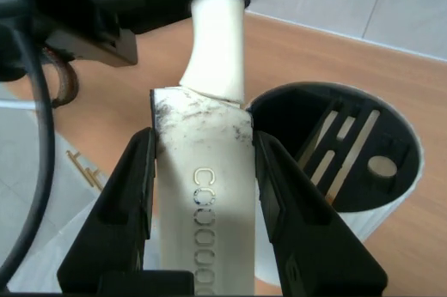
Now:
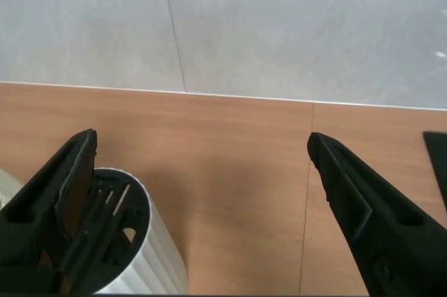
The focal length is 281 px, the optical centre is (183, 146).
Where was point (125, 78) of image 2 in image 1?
[288, 10]
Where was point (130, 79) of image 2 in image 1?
[294, 12]
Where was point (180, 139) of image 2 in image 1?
hidden
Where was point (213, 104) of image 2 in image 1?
[391, 61]
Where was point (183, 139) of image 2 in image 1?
hidden
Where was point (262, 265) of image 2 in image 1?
[446, 254]
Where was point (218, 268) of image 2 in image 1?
[384, 237]
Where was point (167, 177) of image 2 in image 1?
hidden
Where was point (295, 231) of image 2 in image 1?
out of view
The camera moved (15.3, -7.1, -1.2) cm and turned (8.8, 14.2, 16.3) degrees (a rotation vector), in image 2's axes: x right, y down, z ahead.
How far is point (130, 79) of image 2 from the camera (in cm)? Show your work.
Match in image 1: (294, 12)
Lens distortion: small
Corrected for the turn = (294, 12) rotated by (-8.8, -14.2, -16.3) degrees = (185, 53)
Parallax in x = 185 - 130 = 55 px
Pixels from centre = 185 - 183 = 2 px
Depth = (focal length · move right - pixels from centre · move ahead) / parallax = (281 · 15.3 - 2 · (-1.2)) / 55 = (4299.3 - (-2.4)) / 55 = 4301.7 / 55 = 78.2 cm
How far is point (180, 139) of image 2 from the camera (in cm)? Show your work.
Match in image 1: hidden, so can't triangulate
Estimated depth ≈ 65.6 cm
